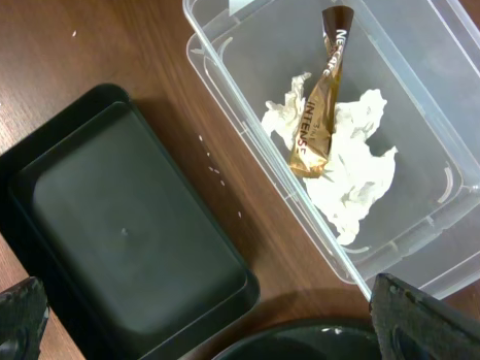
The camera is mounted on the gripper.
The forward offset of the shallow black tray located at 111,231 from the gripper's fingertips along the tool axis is 23.4 cm.
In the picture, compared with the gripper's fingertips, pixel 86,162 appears higher.
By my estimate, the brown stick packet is 33.4 cm from the camera.
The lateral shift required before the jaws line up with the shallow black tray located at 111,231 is 11.1 cm left.
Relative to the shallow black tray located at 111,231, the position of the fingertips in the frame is lower.
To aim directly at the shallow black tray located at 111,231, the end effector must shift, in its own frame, down.
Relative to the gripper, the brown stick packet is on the right.
